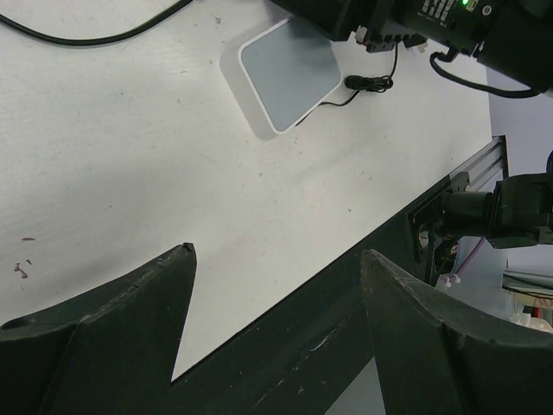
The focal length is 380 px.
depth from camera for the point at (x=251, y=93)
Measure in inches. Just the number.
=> 11.3
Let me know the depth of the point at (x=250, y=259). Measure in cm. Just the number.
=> 29.3
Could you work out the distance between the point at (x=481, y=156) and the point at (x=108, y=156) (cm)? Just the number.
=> 62.1
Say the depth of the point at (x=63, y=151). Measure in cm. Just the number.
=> 20.2
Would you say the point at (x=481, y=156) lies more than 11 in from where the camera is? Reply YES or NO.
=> YES
